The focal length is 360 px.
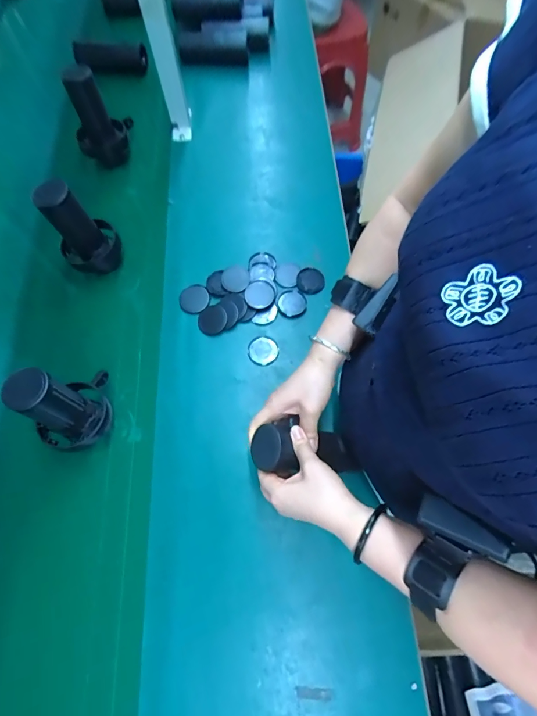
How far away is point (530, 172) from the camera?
0.188 m

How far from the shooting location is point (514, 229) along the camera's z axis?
191mm

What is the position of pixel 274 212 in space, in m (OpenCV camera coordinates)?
(0.012, -0.290, 0.724)

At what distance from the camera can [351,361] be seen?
44.5cm

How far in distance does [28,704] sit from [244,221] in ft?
2.660

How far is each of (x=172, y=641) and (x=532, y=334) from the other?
537 mm

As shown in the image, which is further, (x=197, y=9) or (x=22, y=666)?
(x=197, y=9)

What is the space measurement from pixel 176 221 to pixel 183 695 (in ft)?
2.455

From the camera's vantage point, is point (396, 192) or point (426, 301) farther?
point (396, 192)

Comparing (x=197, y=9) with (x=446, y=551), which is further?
(x=197, y=9)

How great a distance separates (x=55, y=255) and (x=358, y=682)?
53.78 inches

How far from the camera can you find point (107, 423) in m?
0.545

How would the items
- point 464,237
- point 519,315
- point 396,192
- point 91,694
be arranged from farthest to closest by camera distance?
1. point 91,694
2. point 396,192
3. point 464,237
4. point 519,315

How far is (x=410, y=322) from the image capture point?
0.762 feet

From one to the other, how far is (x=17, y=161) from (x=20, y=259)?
15.06 inches

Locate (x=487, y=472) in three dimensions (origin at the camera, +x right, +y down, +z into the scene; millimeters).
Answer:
(111, 58, 183)

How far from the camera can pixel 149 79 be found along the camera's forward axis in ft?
3.520

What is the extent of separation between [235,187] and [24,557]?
75.1 cm

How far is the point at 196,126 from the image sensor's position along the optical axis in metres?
0.821

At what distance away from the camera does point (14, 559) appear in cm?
56.7

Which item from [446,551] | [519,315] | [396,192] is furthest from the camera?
[396,192]

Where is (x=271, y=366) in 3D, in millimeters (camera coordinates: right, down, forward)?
(5, 14, 593)

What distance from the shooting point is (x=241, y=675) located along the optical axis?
0.448 meters
